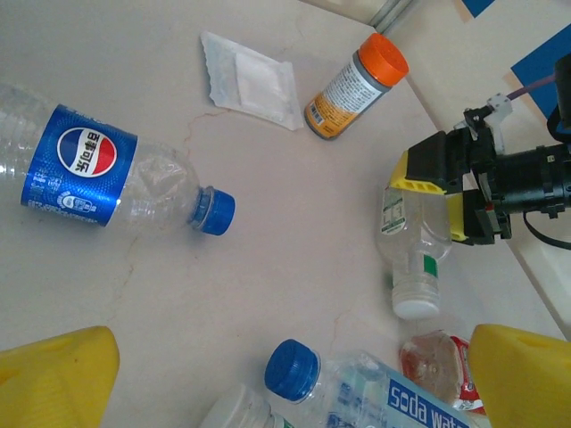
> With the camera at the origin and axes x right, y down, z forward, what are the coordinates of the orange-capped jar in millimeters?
(85, -136, 324)
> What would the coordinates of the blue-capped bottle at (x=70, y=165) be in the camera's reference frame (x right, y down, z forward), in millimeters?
(-106, -24, 170)
